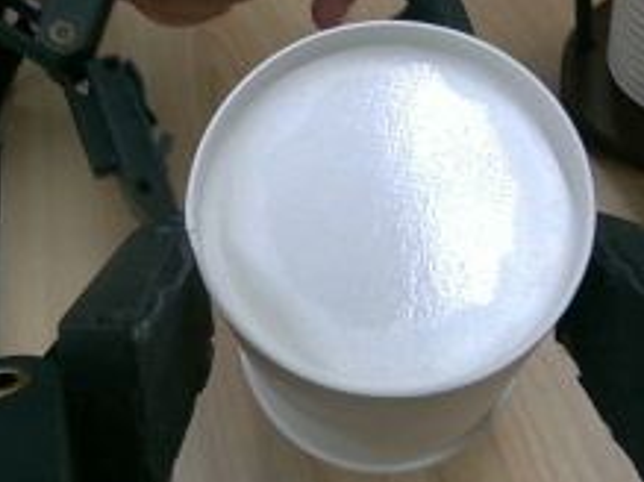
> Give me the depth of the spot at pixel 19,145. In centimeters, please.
34.7 cm.
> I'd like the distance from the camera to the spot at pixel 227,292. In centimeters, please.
8.4 cm.
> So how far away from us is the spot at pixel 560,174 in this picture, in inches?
3.5 in.
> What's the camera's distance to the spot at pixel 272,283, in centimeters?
8.6 cm.
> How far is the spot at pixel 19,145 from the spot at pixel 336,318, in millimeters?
317 mm.
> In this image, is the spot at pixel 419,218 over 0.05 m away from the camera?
Yes.
